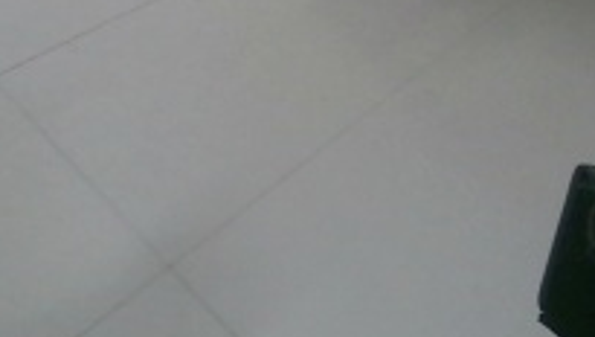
The depth of the spot at pixel (349, 88) is 27 centimeters.
The depth of the spot at pixel (422, 167) is 25 centimeters.
The depth of the spot at pixel (1, 219) is 18 centimeters.
